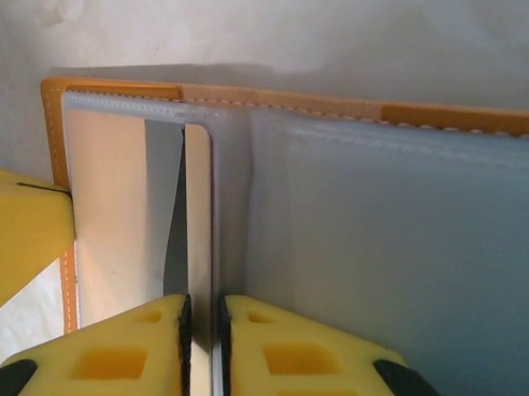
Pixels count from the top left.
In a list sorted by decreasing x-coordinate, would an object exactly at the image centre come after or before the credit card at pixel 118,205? Before.
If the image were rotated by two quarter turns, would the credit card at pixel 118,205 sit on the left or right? Right.
